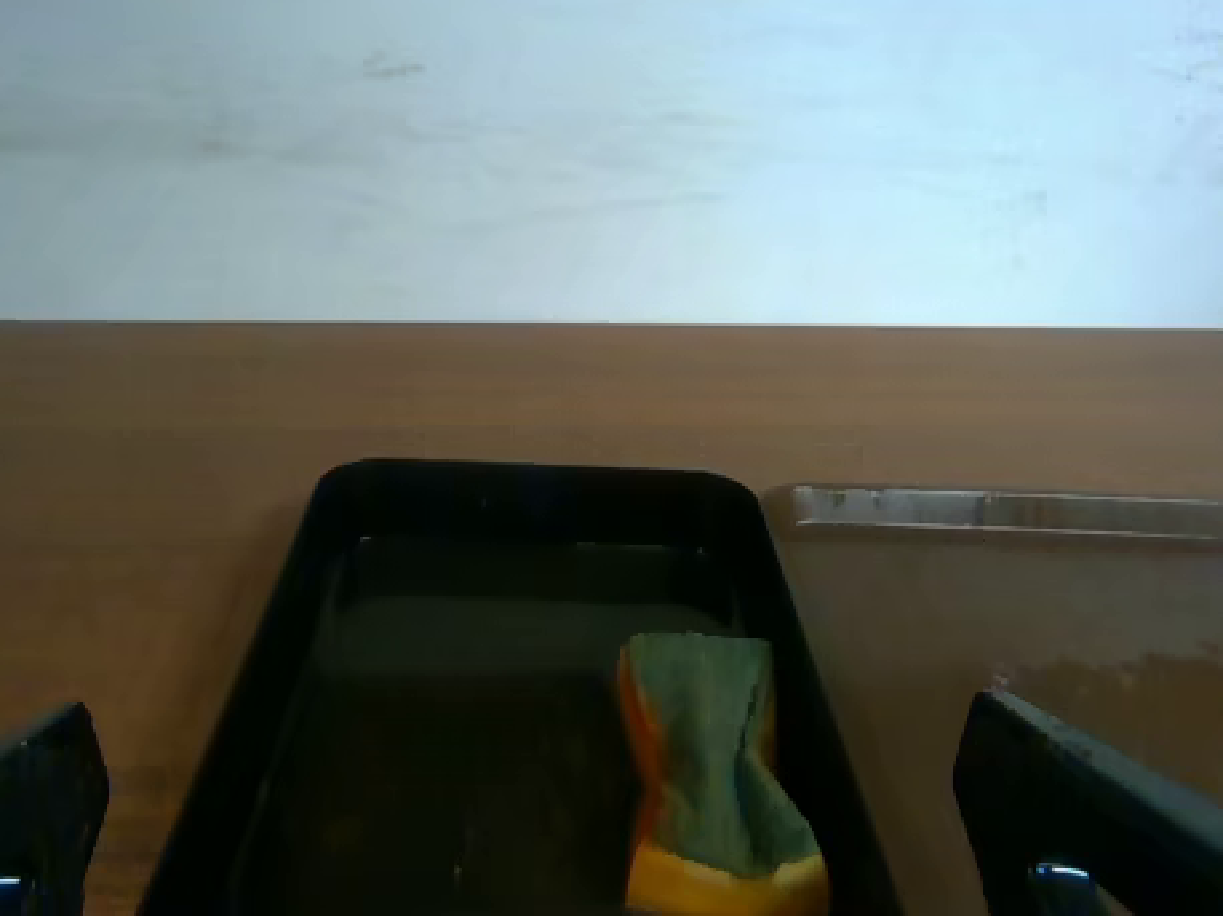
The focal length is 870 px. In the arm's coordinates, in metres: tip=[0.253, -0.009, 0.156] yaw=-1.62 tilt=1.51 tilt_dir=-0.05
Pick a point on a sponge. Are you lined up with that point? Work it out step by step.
Sponge: pixel (708, 797)
Spot straight below the gripper: below the picture
Offset right in the picture ≈ 0.057 m
Offset up in the picture ≈ 0.102 m
Picture right, in the arm's axes = (cos(yaw), sin(yaw)) = (cos(-1.62), sin(-1.62)) = (-0.049, -0.999)
Picture up, in the arm's axes = (-sin(yaw), cos(yaw)) = (0.999, -0.049)
Move = offset right × picture right + offset up × picture up = 0.057 × (-0.049, -0.999) + 0.102 × (0.999, -0.049) = (0.099, -0.062) m
Target = tip + move = (0.253, -0.009) + (0.099, -0.062) = (0.352, -0.071) m
Length of the move = √(0.099² + (-0.062)²) = 0.117 m
Lined up (within 0.02 m)? 0.117 ≥ 0.02, so no
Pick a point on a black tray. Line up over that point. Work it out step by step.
Black tray: pixel (538, 500)
Spot straight below the gripper: below the picture
Offset right in the picture ≈ 0.005 m
Offset up in the picture ≈ 0.261 m
Picture right, in the arm's axes = (cos(yaw), sin(yaw)) = (cos(-1.62), sin(-1.62)) = (-0.049, -0.999)
Picture up, in the arm's axes = (-sin(yaw), cos(yaw)) = (0.999, -0.049)
Move = offset right × picture right + offset up × picture up = 0.005 × (-0.049, -0.999) + 0.261 × (0.999, -0.049) = (0.260, -0.018) m
Target = tip + move = (0.253, -0.009) + (0.260, -0.018) = (0.513, -0.027) m
Length of the move = √(0.260² + (-0.018)²) = 0.261 m
Lined up already (within 0.02 m)? 0.261 ≥ 0.02, so no
